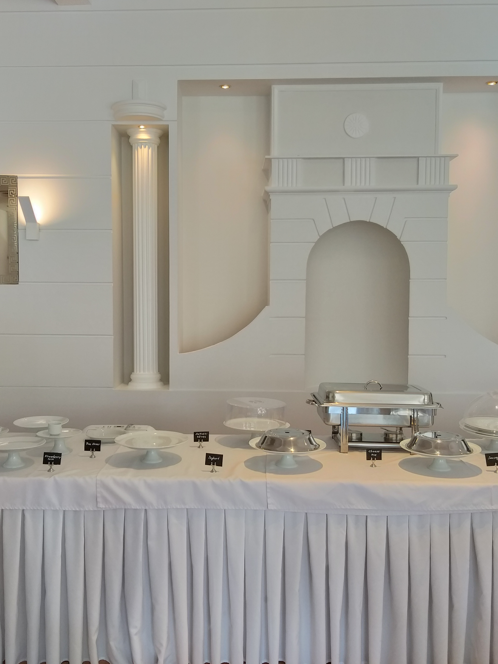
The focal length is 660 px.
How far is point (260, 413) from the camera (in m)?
3.134
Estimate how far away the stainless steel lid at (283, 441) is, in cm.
276.0
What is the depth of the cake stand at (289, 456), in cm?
284.8
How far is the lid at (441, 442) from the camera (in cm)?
271.9
